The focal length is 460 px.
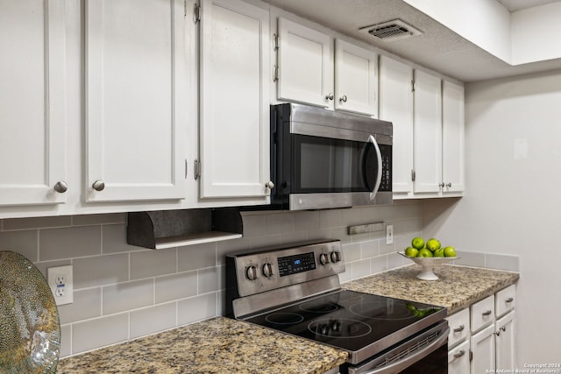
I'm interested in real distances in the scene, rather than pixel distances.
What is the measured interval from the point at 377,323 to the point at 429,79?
5.07 feet

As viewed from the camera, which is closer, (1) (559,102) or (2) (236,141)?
(2) (236,141)

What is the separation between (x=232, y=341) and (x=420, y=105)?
1.70m

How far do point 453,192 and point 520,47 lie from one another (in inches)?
36.7

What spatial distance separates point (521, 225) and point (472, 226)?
0.30 m

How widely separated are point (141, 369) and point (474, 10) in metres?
2.15

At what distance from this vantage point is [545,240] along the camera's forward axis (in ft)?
9.14

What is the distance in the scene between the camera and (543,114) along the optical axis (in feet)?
9.16

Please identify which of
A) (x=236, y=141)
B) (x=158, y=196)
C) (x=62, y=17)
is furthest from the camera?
(x=236, y=141)

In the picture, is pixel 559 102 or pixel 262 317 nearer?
pixel 262 317

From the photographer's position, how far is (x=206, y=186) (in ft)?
4.79

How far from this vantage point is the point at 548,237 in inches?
109

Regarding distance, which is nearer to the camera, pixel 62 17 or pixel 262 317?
pixel 62 17

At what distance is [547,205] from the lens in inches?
109

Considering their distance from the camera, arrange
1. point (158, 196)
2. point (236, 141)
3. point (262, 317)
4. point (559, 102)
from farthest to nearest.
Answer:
point (559, 102)
point (262, 317)
point (236, 141)
point (158, 196)

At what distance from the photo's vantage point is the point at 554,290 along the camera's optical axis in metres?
2.76

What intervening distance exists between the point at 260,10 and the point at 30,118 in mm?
914

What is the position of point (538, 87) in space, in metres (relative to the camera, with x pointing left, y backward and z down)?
(-1.58, -2.81, -0.61)

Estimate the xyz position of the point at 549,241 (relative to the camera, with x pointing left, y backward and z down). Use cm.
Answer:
(-162, -278, 33)

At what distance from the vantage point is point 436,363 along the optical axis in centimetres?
195

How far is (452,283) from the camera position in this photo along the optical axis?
8.41ft

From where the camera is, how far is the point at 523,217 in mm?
2859

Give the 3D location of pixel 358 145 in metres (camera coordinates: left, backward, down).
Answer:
(-0.33, -1.98, -0.18)
